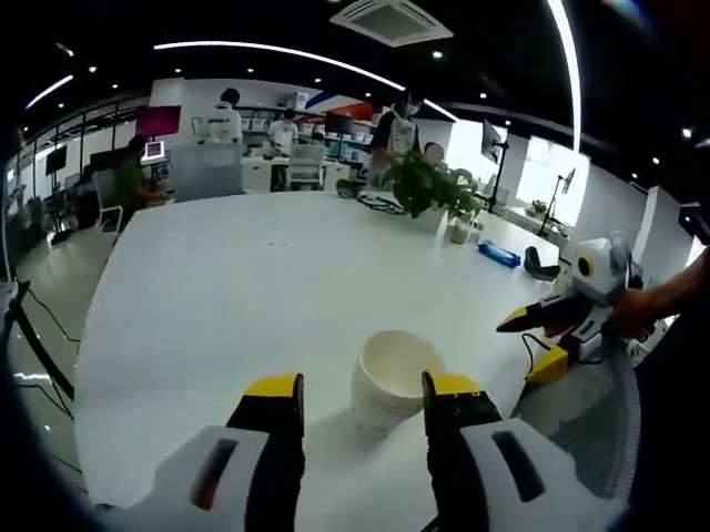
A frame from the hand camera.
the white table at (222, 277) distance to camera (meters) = 0.41
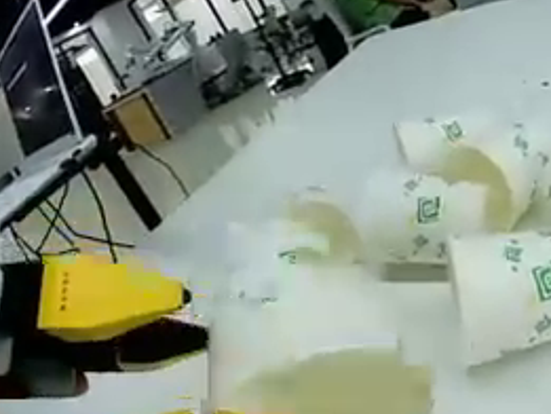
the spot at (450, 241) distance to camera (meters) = 0.22
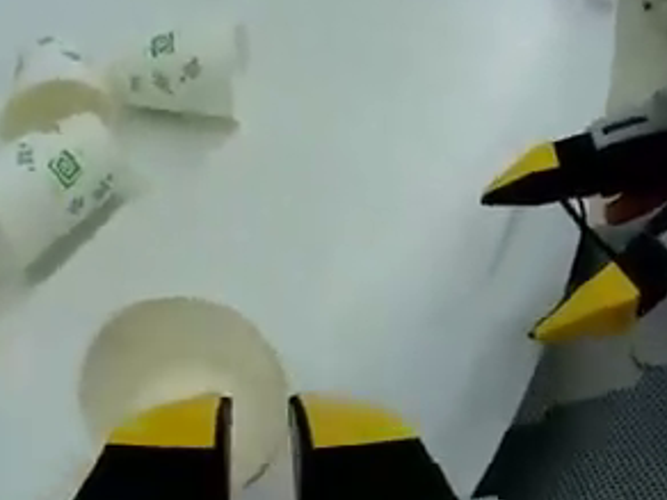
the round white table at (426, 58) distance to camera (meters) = 0.42
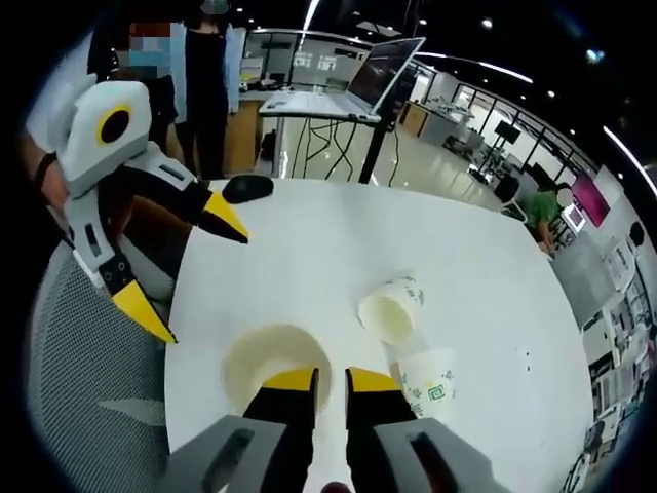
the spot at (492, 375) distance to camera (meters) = 0.24
